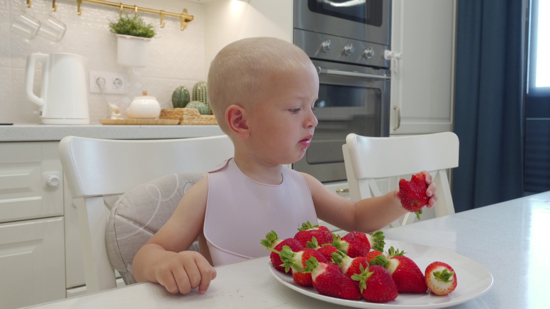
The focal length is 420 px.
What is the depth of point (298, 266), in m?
0.416
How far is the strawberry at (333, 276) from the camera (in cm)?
38.9
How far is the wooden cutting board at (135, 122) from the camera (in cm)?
164.0
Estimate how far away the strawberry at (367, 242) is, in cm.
49.7
